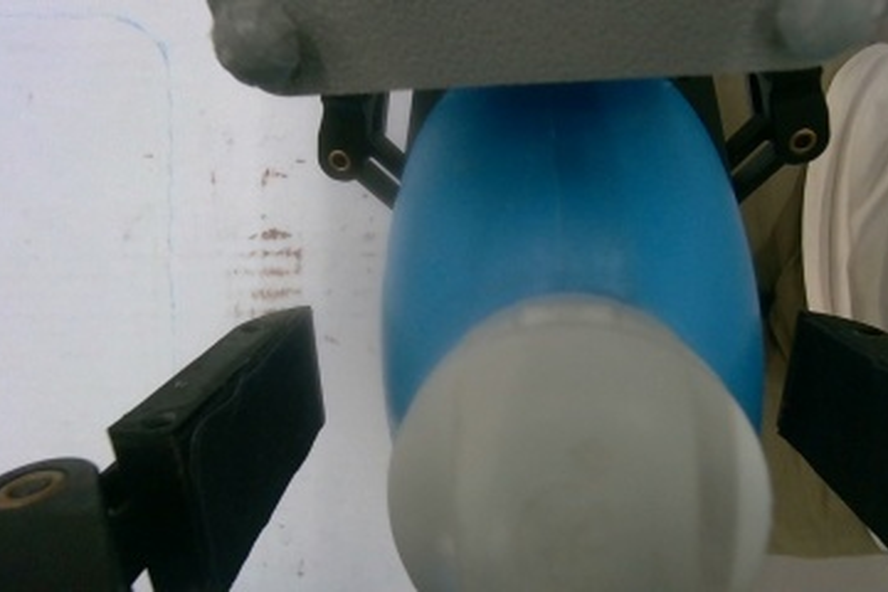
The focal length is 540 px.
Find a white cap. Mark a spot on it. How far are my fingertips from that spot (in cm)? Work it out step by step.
Where the fingertips would meet: at (541, 332), depth ≈ 11.4 cm
White cap: at (580, 474), depth ≈ 6.2 cm
Ahead = object depth - fingertip depth = 6.2 - 11.4 = -5.2 cm
Right of the fingertips ≈ 0.0 cm
Down from the fingertips ≈ 1.3 cm
Total distance = √(ahead² + right² + down²) = √((-5.2)² + 0.0² + 1.3²) = 5.4 cm
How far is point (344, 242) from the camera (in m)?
0.302
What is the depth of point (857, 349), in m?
0.082
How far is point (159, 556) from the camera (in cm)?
6.5
